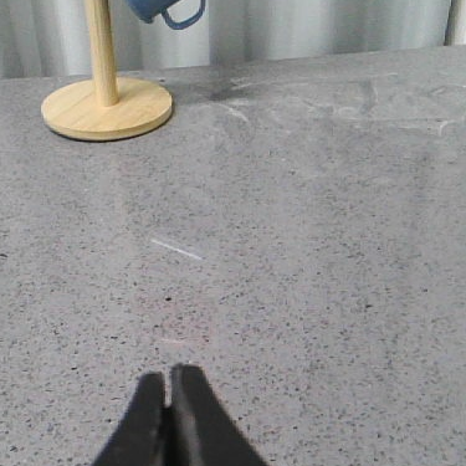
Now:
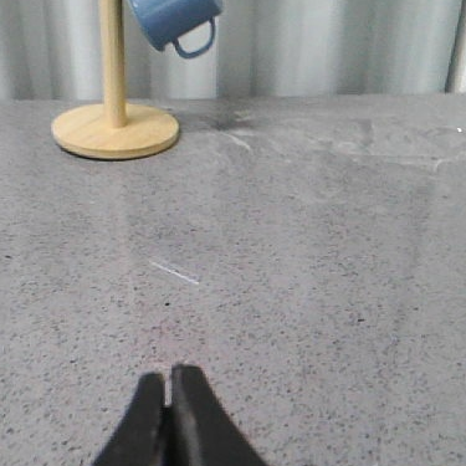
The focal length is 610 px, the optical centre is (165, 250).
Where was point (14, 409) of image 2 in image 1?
[16, 424]
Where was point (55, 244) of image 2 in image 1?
[50, 238]
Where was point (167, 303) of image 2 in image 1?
[168, 298]
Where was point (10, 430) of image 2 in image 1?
[14, 448]
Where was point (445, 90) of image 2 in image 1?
[446, 42]
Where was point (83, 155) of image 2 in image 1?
[76, 138]
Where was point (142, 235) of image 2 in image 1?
[139, 223]
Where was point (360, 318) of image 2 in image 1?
[368, 304]
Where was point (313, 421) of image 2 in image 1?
[323, 422]
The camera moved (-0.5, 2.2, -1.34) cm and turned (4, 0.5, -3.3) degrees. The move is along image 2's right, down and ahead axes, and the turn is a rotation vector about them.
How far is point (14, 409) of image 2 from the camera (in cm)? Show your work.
Same point in image 1: (16, 424)
Lens distortion: small
With the camera's turn undone = (16, 424) rotated by (-4, -0.5, 3.3) degrees = (-4, 462)
Parallax in y = 462 - 409 = 53 px
Pixels from centre = 462 - 250 = 212 px
Depth = (focal length * move down - pixels from centre * move ahead) / parallax = (610 * 2.2 - 212 * (-1.34)) / 53 = (1342 - (-284.08)) / 53 = 1626.08 / 53 = 30.7 cm
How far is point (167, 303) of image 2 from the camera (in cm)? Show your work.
Same point in image 1: (168, 298)
Lens distortion: small
With the camera's turn undone = (168, 298) rotated by (-4, -0.5, 3.3) degrees = (159, 341)
Parallax in y = 341 - 303 = 38 px
Pixels from centre = 341 - 250 = 91 px
Depth = (focal length * move down - pixels from centre * move ahead) / parallax = (610 * 2.2 - 91 * (-1.34)) / 38 = (1342 - (-121.94)) / 38 = 1463.94 / 38 = 38.5 cm
